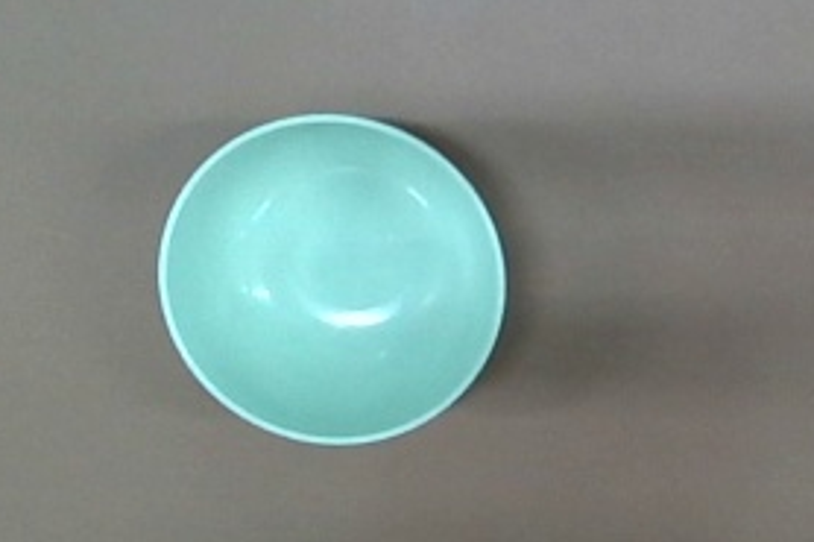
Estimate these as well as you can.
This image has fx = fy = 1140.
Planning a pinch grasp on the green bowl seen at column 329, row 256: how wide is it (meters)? 0.139 m.
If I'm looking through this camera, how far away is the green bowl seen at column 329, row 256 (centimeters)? 49.0 cm.
